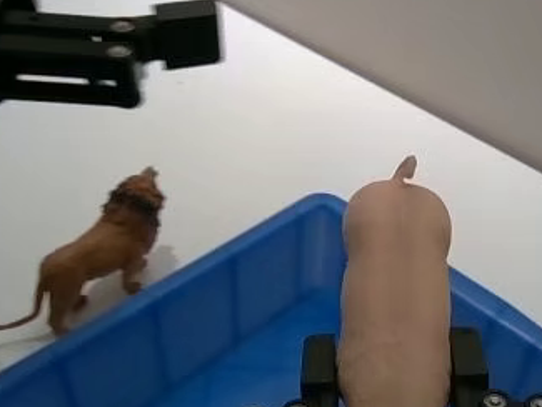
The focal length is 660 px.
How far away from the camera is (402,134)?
551mm

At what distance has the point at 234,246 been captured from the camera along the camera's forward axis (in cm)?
34.4

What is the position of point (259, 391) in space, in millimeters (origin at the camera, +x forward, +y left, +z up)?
(356, 5, -100)

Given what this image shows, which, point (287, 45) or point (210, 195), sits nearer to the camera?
point (210, 195)

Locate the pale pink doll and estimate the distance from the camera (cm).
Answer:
(399, 281), 16.3 cm

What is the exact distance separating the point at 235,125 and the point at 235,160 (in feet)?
0.152

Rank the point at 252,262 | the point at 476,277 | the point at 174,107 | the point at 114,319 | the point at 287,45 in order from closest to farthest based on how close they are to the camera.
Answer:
1. the point at 114,319
2. the point at 252,262
3. the point at 476,277
4. the point at 174,107
5. the point at 287,45

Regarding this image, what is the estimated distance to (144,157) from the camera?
20.88 inches

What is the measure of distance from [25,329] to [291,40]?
391 millimetres

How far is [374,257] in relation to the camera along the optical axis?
0.548ft

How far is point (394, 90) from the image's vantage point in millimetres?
622

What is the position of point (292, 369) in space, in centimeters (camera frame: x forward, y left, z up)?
(36.7, -1.3, -9.1)

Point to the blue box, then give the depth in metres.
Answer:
(94, 346), 0.304 metres

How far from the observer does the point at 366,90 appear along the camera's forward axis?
0.601 metres

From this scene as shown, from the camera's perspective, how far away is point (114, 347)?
314 mm

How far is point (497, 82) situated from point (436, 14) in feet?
0.266

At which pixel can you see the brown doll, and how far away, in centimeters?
(97, 264), 37.9 centimeters

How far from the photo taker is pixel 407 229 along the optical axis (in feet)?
0.555

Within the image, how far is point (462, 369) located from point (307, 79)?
1.593ft

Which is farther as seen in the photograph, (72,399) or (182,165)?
(182,165)
